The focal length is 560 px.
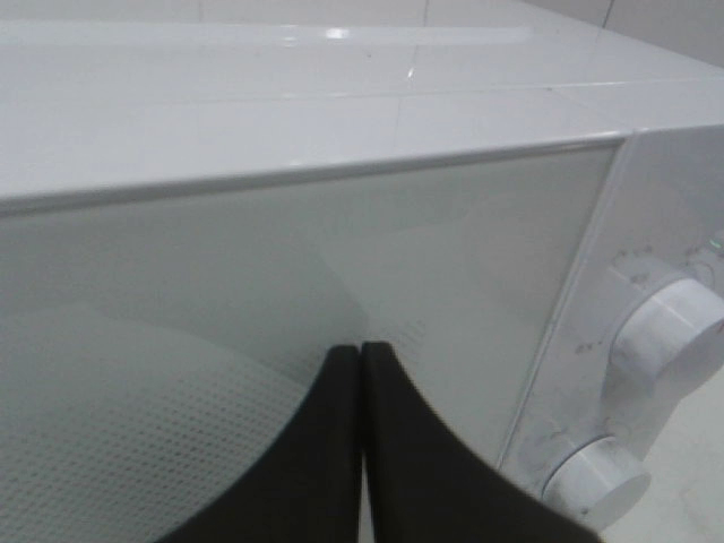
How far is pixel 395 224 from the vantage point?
0.11 metres

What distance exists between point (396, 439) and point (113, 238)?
53mm

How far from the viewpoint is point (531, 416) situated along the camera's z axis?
187 mm

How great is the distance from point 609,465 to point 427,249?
147mm

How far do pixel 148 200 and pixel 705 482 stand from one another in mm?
397

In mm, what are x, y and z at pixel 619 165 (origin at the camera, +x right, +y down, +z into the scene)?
(62, -20, 135)

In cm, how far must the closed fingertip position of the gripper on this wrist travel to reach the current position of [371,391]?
2.6

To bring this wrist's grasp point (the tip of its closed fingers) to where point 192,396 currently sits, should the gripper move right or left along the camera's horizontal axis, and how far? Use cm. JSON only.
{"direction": "left", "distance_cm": 3.3}

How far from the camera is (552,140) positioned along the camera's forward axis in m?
0.12

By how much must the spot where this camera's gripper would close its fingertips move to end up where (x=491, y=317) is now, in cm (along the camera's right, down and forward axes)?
(3.4, -1.4, 2.3)

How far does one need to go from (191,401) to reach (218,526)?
5.2cm

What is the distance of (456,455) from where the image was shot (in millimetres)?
76

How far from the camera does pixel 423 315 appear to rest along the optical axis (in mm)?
130

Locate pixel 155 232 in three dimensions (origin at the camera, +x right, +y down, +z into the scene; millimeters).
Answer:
(-33, -2, 90)

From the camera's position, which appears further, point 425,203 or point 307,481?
point 425,203

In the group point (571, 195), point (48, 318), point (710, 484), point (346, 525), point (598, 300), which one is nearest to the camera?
point (346, 525)

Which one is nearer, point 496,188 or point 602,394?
point 496,188

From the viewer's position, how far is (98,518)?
0.12m

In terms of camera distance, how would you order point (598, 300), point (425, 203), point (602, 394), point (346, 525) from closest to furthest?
point (346, 525)
point (425, 203)
point (598, 300)
point (602, 394)

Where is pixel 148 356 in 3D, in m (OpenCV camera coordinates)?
(-0.038, 0.020, 0.101)

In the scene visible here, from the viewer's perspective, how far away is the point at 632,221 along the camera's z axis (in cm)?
15.1

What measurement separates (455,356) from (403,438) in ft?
0.22

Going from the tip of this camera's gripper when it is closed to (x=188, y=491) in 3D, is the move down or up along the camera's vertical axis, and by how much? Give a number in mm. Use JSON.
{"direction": "down", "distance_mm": 22}

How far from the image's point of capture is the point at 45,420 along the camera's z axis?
98 mm

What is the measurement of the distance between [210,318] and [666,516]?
34.2 centimetres

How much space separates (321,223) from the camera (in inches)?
4.07

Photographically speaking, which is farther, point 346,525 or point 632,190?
point 632,190
